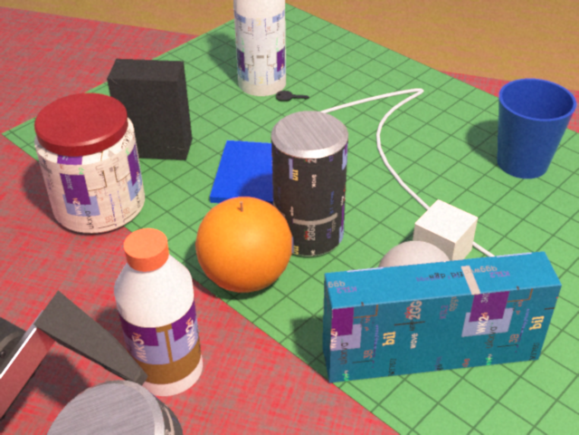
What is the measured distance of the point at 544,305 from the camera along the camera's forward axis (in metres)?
0.61

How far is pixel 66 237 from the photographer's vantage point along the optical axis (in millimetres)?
770

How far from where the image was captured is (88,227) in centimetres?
76.0

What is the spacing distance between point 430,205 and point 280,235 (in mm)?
191

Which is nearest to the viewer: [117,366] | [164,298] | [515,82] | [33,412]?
[117,366]

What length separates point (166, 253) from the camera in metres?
0.56

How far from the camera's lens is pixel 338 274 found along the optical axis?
60.5cm

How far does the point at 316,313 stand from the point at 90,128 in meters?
0.26

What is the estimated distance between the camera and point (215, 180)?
81.7 centimetres

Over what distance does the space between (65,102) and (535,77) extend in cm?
168.9

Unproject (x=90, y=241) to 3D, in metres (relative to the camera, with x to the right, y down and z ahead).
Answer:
(-0.189, 0.023, 0.766)

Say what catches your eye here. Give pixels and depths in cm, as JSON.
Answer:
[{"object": "cup", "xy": [527, 135], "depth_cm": 78.2}, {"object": "cube", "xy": [447, 229], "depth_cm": 71.2}]

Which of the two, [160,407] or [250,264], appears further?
[250,264]

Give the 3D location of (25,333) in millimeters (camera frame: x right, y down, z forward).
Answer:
(-182, 79, 555)

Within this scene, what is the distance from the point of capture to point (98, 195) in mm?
736

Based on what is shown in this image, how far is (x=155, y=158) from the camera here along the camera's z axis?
855 mm

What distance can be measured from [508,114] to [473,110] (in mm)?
139

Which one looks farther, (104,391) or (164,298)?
(164,298)
